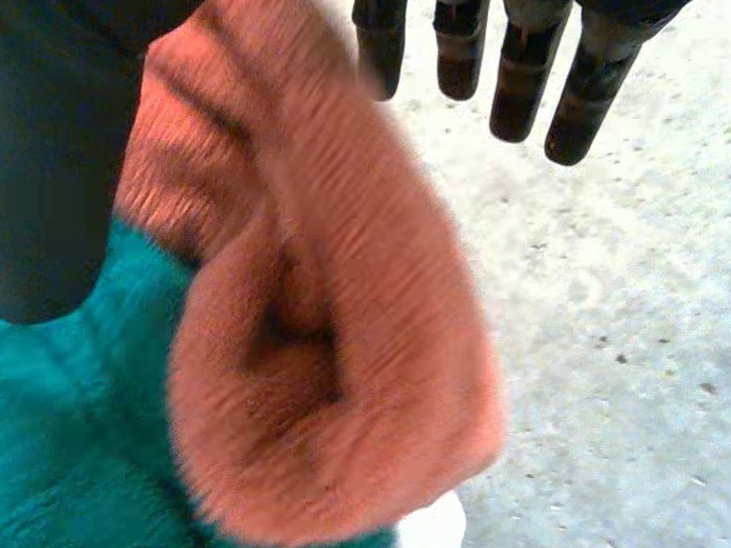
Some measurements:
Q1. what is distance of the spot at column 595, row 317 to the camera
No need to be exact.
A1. around 0.48 metres

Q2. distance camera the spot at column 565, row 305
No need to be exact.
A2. around 0.49 metres

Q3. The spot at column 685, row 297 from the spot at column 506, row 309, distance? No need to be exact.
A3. around 0.16 metres

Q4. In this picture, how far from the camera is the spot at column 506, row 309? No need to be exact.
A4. around 0.50 metres

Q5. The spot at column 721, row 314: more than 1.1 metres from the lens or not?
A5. no

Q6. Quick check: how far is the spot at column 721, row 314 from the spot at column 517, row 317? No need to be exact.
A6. around 0.18 metres

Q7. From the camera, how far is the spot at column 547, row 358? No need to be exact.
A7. around 0.49 metres

